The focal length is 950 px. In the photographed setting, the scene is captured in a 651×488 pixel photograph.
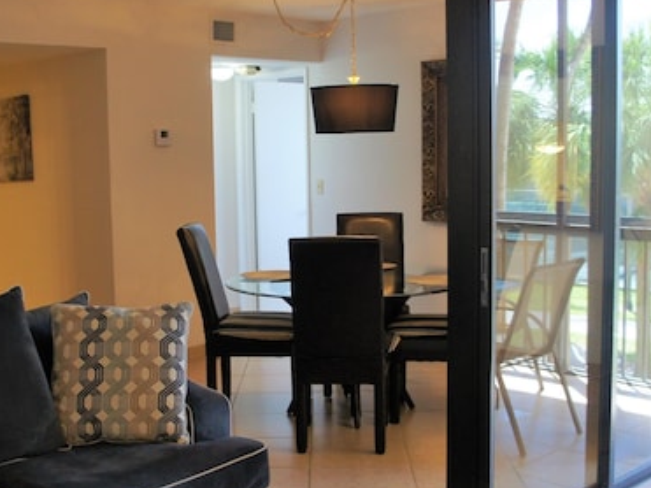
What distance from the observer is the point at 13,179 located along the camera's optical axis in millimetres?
7034

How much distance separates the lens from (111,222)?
609cm

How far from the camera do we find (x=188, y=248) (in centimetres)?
470

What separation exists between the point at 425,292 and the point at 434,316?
41 centimetres

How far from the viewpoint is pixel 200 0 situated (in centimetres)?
609

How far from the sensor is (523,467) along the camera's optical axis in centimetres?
318

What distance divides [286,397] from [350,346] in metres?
1.21

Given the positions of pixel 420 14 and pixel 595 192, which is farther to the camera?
pixel 420 14

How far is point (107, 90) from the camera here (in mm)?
6017

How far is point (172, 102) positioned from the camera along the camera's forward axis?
6.31 metres

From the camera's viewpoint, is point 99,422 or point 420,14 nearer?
point 99,422

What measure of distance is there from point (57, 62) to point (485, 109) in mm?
4324

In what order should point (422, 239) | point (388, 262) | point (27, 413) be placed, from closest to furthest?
point (27, 413), point (388, 262), point (422, 239)

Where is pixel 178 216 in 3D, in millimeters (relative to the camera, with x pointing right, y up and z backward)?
(-995, 183, -6410)

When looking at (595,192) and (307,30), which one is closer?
(595,192)

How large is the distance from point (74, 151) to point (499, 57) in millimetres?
4099

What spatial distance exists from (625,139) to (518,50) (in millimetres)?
801

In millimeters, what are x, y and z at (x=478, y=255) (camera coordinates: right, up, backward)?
(459, -35, -2896)

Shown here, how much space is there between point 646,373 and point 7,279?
5.10 meters

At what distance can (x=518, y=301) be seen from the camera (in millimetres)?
3095

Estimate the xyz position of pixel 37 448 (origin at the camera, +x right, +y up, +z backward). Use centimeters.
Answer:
(-90, -64, -293)

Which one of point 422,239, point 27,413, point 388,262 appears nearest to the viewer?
point 27,413

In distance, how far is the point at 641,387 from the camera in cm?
382
